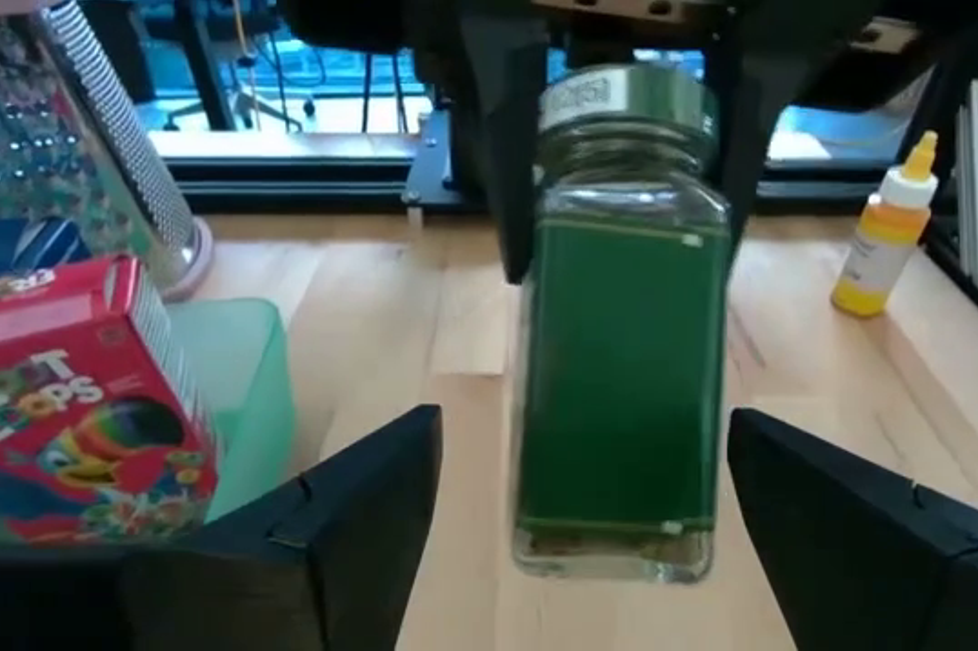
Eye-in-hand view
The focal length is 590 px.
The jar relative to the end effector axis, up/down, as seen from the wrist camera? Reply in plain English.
Estimate: 1.6 centimetres up.
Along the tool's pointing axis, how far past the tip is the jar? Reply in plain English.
1.6 centimetres.
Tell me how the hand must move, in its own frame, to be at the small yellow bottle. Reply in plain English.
Approximately 21.0 centimetres right, 0.1 centimetres up and 25.7 centimetres forward.
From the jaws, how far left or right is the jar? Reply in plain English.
Close to 0.9 centimetres right.
